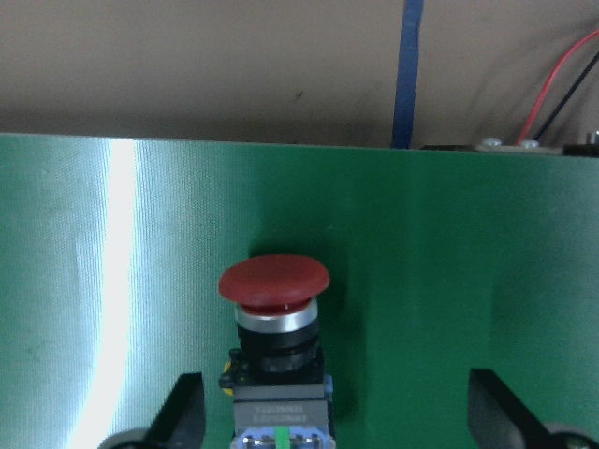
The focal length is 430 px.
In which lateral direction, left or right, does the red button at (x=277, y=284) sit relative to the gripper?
left

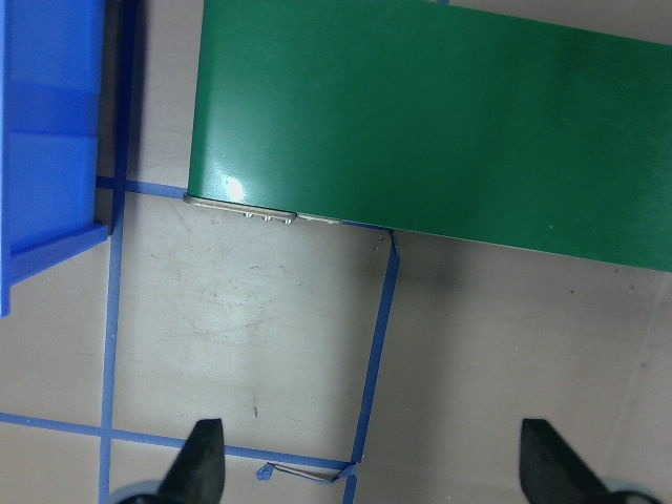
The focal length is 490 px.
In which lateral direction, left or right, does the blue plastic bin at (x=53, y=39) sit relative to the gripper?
left

